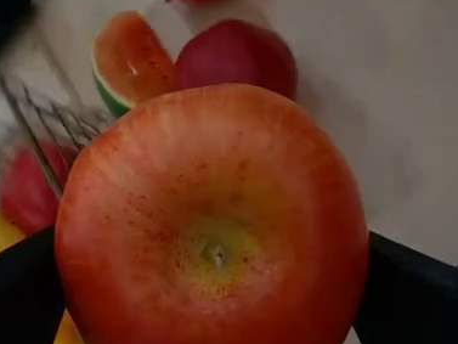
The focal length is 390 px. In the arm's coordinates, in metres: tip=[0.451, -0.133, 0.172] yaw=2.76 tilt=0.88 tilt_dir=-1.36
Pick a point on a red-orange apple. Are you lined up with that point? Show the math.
Red-orange apple: at (214, 237)
Spot straight below the gripper: (209, 242)
Error right in the picture: about 0.014 m
Error up in the picture: about -0.004 m
Picture right, in the arm's axes = (cos(yaw), sin(yaw)) = (cos(2.76), sin(2.76)) = (-0.928, 0.372)
Picture up, in the arm's axes = (-sin(yaw), cos(yaw)) = (-0.372, -0.928)
Move = error right * picture right + error up * picture up = 0.014 * (-0.928, 0.372) + (-0.004) * (-0.372, -0.928) = (-0.012, 0.009) m
Target = tip + move = (0.451, -0.133) + (-0.012, 0.009) = (0.439, -0.124) m
Distance to move = sqrt((-0.012)^2 + 0.009^2) = 0.015 m
Lined up (within 0.02 m)? 0.015 < 0.02, so yes
